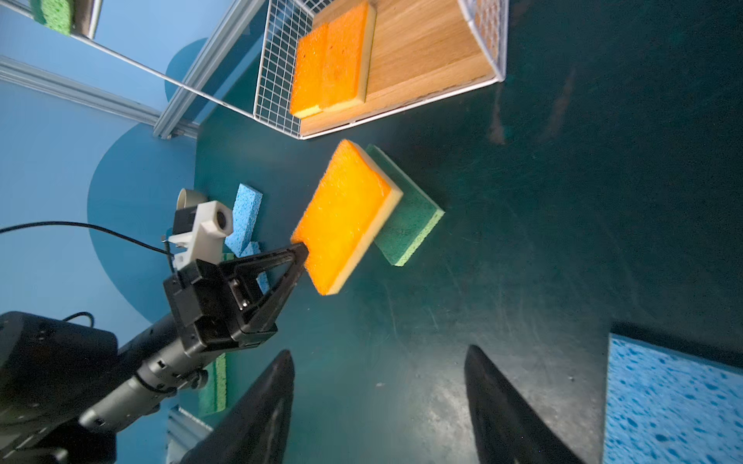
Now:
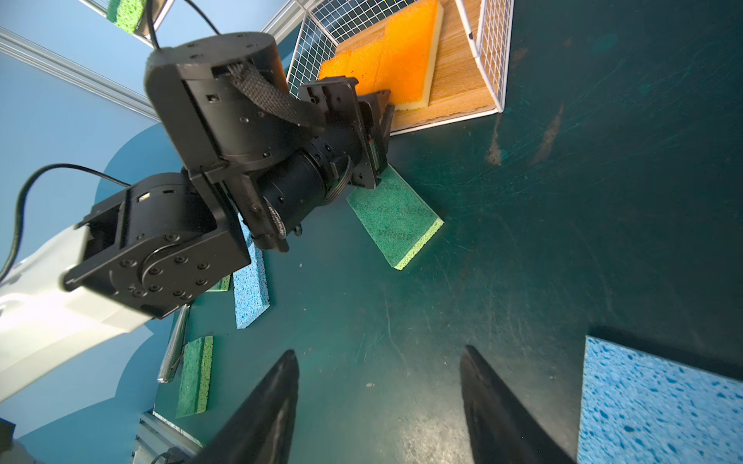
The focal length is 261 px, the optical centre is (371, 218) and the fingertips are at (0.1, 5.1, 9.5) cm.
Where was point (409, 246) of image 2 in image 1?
[409, 242]
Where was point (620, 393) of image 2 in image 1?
[651, 399]
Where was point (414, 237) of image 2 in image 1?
[413, 232]
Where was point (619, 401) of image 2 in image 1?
[650, 408]
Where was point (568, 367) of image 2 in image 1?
[589, 367]
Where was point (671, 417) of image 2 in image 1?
[710, 427]
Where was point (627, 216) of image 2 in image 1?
[654, 196]
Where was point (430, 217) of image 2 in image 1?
[429, 209]
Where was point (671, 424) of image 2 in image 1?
[710, 434]
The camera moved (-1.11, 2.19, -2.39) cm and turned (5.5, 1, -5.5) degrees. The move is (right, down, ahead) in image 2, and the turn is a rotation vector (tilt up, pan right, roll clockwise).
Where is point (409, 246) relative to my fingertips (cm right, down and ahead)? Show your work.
Same point in image 1: (409, 242)
Lens distortion: small
Without the rotation = (409, 242) rotated by (-5.5, -1, 5.5) degrees = (401, 271)
Disparity in y = 271 - 246 = 25 px
Pixels from centre = 271 - 218 = 53 px
Depth = (focal length * move down - pixels from centre * move ahead) / disparity = (261 * 2.19 - 53 * (-2.39)) / 25 = (571.59 - (-126.67)) / 25 = 698.26 / 25 = 27.9 cm
Right of the camera ~ 4.1 cm
Down from the camera ~ 2.8 cm
From the fingertips = (right, down, depth) - fingertips = (4.1, 2.8, 27.9) - (0.1, 5.1, 9.5) = (4.0, -2.3, 18.4) cm
Between the fingers? no
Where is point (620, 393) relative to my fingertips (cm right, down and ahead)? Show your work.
Same point in image 1: (651, 399)
Lens distortion: small
Without the rotation = (651, 399) rotated by (-5.5, -1, 5.5) degrees = (642, 463)
Disparity in y = 463 - 393 = 70 px
Pixels from centre = 463 - 218 = 245 px
Depth = (focal length * move down - pixels from centre * move ahead) / disparity = (261 * 2.19 - 245 * (-2.39)) / 70 = (571.59 - (-585.55)) / 70 = 1157.14 / 70 = 16.5 cm
Right of the camera ~ 15.7 cm
Down from the camera ~ 10.3 cm
From the fingertips = (right, down, depth) - fingertips = (15.7, 10.3, 16.5) - (0.1, 5.1, 9.5) = (15.6, 5.2, 7.0) cm
Between the fingers? no
